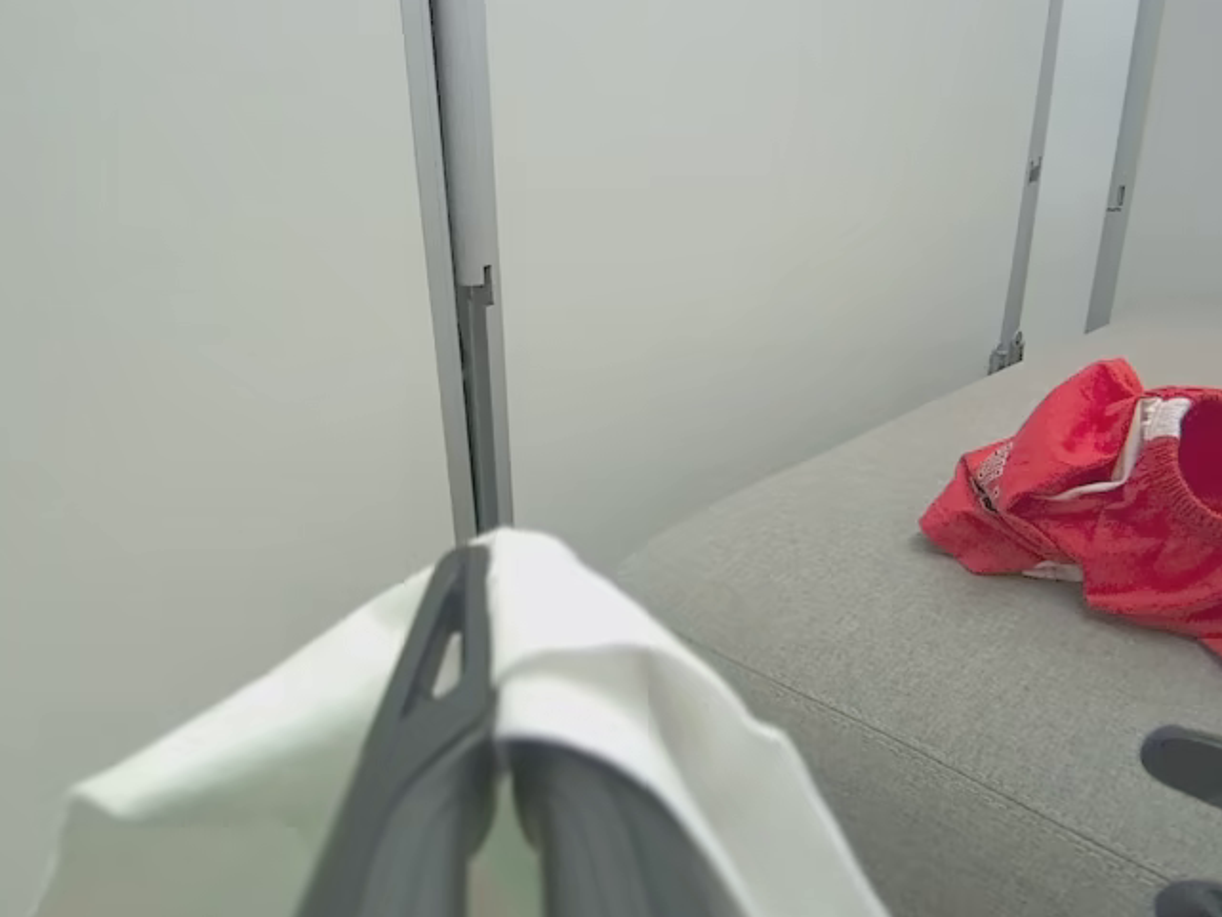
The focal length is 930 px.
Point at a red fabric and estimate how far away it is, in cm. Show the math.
Pixel: (1190, 530)
Opposite edges: (1140, 622), (1220, 391)
Span in the image = √((1220 - 1140)² + (622 - 391)²) = 244 px
Physical span ≈ 12.4 cm
Depth = focal length × physical span / span in the image = 930 × 12.4 / 244 = 47.3 cm
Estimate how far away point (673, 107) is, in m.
0.851
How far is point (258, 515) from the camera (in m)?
0.703
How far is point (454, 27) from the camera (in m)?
0.695
